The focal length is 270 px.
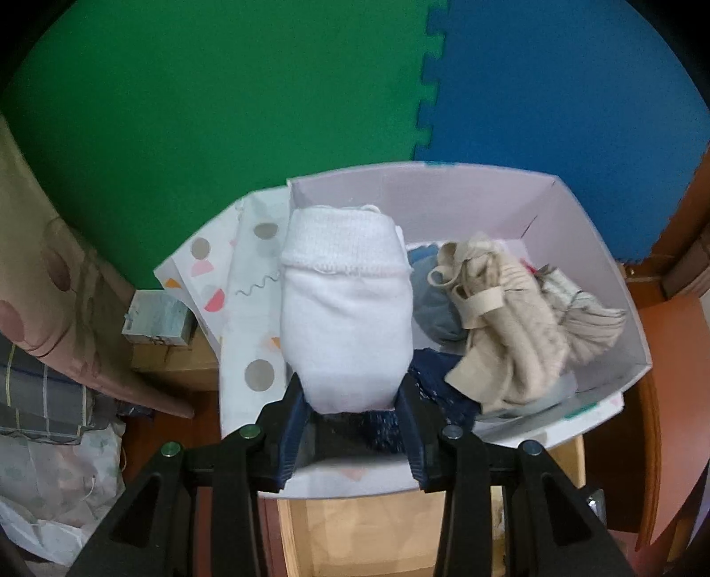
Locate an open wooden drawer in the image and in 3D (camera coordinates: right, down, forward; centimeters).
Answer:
(355, 533), at (0.7, 31.3, 27.8)

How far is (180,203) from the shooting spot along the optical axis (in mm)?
381

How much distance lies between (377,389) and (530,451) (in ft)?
0.209

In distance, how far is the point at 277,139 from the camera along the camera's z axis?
32.2cm

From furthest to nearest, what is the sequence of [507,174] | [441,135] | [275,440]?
[441,135]
[507,174]
[275,440]

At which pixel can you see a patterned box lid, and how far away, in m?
[248,284], 0.294 m

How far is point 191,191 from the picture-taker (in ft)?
1.205

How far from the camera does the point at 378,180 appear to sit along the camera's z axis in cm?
22.8

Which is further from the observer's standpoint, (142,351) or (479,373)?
(142,351)

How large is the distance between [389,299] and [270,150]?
1.143 feet

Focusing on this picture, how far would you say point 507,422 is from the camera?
0.205 metres

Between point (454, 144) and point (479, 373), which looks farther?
point (454, 144)

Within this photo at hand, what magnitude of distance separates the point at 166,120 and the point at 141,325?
442mm

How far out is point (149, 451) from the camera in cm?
60.0

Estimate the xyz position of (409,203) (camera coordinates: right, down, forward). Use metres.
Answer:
(0.060, -0.102, 0.255)

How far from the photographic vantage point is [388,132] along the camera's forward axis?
32.7 cm

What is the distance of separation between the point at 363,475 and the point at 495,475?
178 millimetres

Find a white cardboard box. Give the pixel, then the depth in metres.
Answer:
[466,187], 0.236 metres

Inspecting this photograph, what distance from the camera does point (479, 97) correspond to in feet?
0.867

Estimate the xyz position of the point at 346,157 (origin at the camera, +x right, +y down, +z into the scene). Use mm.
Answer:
(-5, -219, 361)
